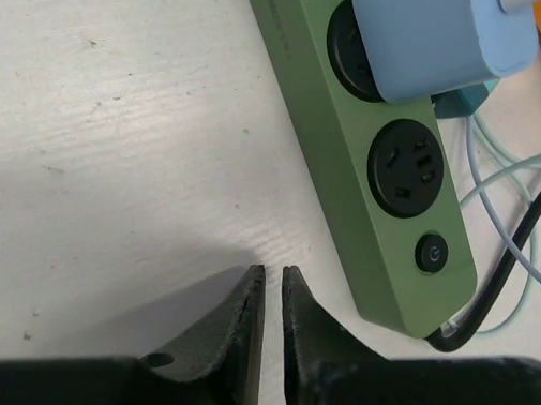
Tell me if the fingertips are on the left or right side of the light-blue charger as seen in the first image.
left

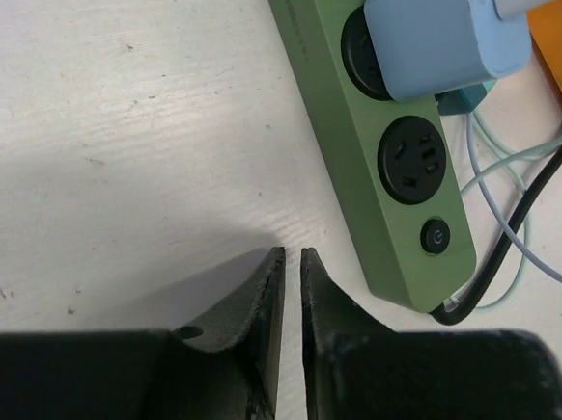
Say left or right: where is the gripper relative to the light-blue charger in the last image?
left

